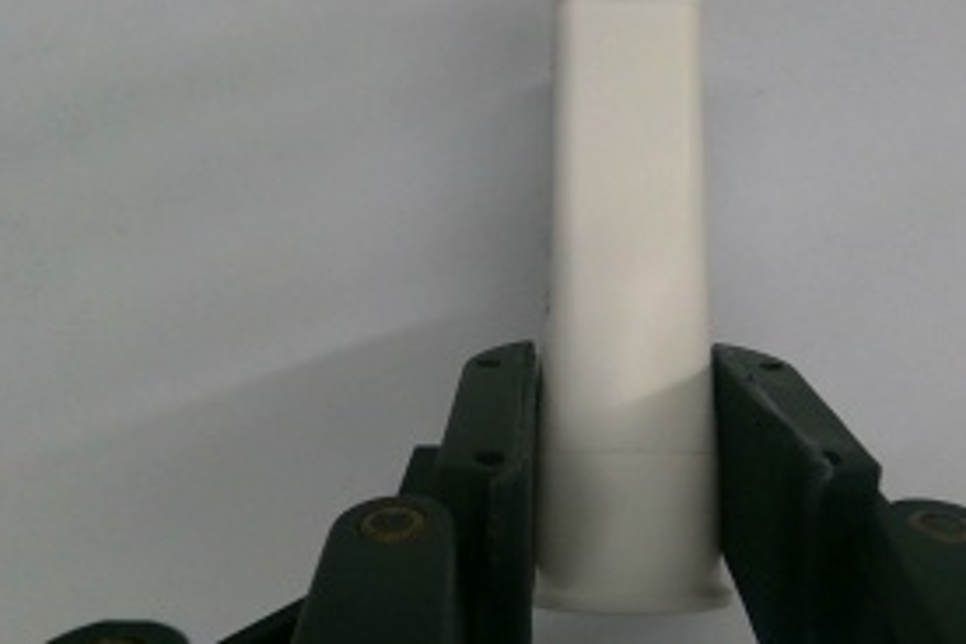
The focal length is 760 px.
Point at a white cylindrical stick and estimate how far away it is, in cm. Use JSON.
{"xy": [624, 194], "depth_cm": 10.0}
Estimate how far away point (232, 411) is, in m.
0.119
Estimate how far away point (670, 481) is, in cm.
9.5
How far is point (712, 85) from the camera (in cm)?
13.3
